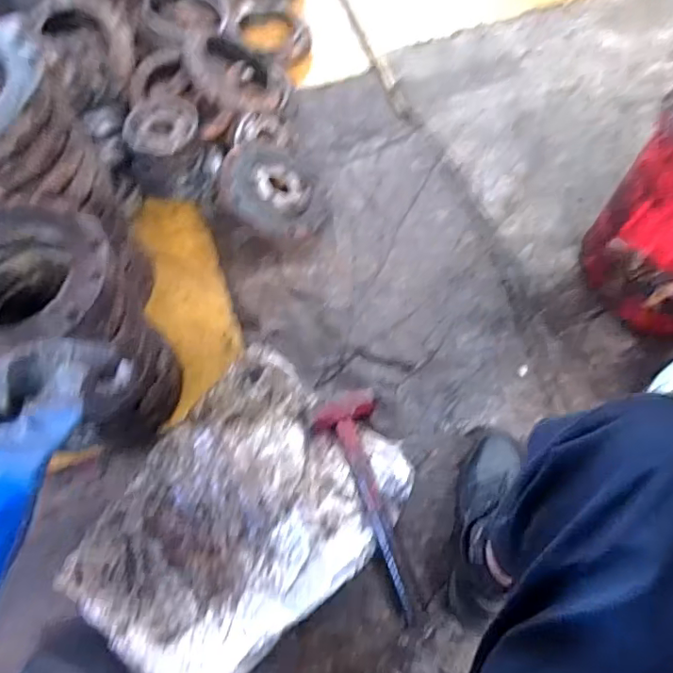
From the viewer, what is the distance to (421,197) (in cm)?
102.0

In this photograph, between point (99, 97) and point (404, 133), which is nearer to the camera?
point (99, 97)

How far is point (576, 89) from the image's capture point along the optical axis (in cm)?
113.3

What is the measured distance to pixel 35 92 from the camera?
1.841 ft

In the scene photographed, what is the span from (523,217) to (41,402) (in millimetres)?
906

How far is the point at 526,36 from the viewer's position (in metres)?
1.217

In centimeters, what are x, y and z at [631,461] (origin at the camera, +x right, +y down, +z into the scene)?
(18.3, 7.7, 32.8)

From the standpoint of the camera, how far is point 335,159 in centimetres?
106.7

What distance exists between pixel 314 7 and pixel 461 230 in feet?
2.311

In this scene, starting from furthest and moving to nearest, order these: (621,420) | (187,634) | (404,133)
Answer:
(404,133), (187,634), (621,420)

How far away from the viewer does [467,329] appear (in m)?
0.897

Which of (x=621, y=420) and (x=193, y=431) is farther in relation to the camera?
(x=193, y=431)

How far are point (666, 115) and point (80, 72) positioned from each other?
0.912 m

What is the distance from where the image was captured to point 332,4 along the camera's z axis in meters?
1.263

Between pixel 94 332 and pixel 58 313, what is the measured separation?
0.126 feet

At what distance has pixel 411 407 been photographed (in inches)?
33.17

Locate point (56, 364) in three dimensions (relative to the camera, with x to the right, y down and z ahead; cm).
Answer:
(-18.5, 1.8, 35.0)

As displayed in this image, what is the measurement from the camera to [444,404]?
2.762 feet

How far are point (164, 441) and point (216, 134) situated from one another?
56.9 centimetres

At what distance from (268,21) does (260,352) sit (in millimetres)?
835

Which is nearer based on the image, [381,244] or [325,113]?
[381,244]

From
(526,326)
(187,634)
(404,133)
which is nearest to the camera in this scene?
(187,634)

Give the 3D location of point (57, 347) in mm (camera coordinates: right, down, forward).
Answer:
(-188, 7, 358)
